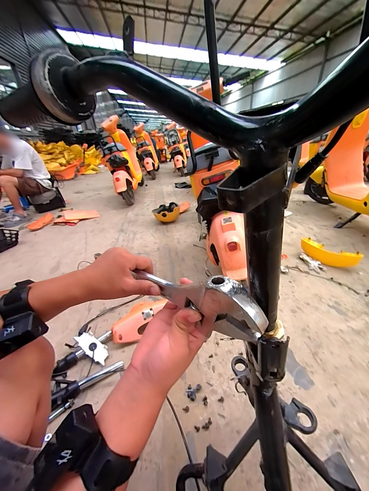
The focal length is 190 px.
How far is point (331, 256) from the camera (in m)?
1.188
